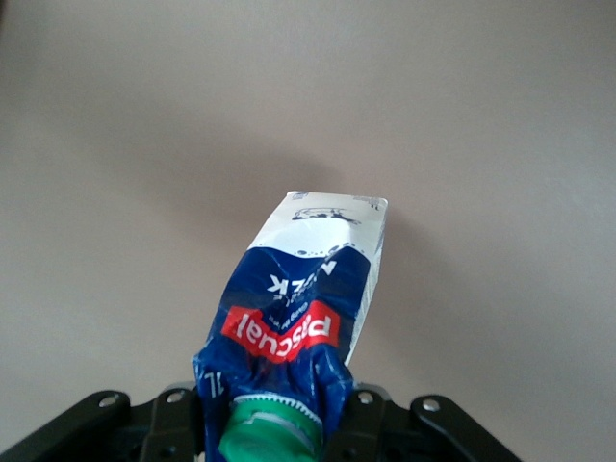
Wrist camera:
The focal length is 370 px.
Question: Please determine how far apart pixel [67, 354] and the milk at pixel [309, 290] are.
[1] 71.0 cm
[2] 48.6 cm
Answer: [2] 48.6 cm

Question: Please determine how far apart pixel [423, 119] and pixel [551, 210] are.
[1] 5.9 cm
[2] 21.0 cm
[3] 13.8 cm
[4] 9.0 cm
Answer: [3] 13.8 cm

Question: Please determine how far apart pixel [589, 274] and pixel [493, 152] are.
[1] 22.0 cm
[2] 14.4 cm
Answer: [2] 14.4 cm

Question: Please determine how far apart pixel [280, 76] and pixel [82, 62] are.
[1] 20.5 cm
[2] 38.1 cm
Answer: [1] 20.5 cm

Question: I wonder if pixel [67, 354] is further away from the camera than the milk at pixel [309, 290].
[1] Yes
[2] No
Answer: [1] Yes

